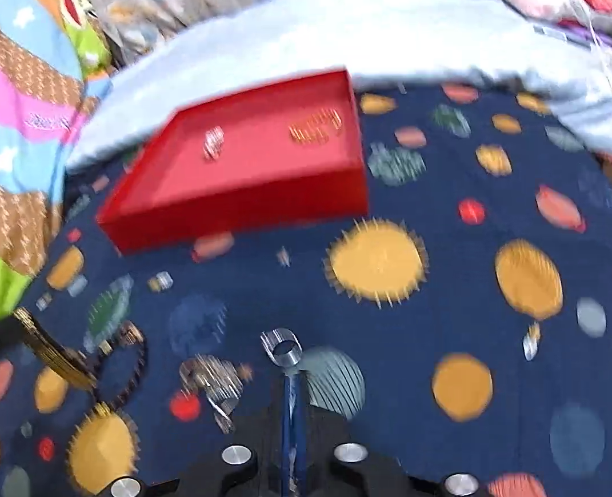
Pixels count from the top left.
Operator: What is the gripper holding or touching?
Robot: Possibly a silver ring at its tip.
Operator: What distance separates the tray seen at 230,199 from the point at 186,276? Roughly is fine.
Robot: approximately 0.07 m
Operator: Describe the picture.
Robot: A gripper reaches over a dark blue cloth with colourful planet-like spots, where a silver ring, other jewelry and an open red box lie.
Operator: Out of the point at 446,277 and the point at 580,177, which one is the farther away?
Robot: the point at 580,177
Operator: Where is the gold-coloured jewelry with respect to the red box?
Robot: The gold-coloured jewelry is inside the red box.
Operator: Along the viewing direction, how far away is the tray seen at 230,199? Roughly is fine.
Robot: approximately 0.26 m
